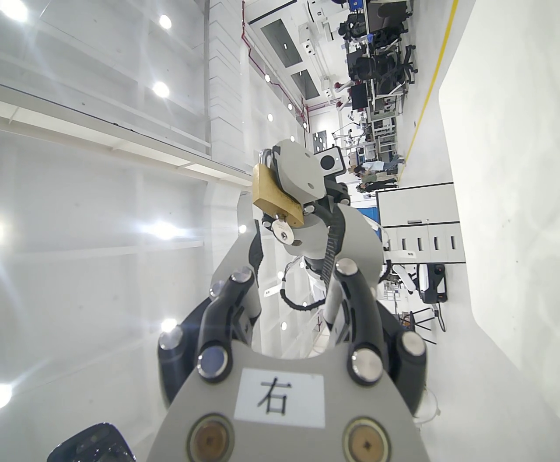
From the camera, how far is point column 320, row 17?
A. 15.23 m
B. 5.46 m
C. 9.12 m
D. 3.27 m
D.
the depth at the padlock seen at column 274, row 197?
A. 0.14 m
B. 0.09 m
C. 0.23 m
A.
Please determine whether point column 483, row 153 is closer to the camera than point column 262, row 198.
A. No
B. Yes
A.
For this image, determine the depth of point column 433, row 271.
A. 9.28 m
B. 5.17 m
C. 2.89 m
C.
How much more depth does point column 205, row 46 have than point column 342, row 19?
A. 1.15 m
B. 0.65 m
B.
Next, the distance between the padlock seen at column 274, row 197 and point column 205, row 46.
A. 2.78 m
B. 5.52 m
B.
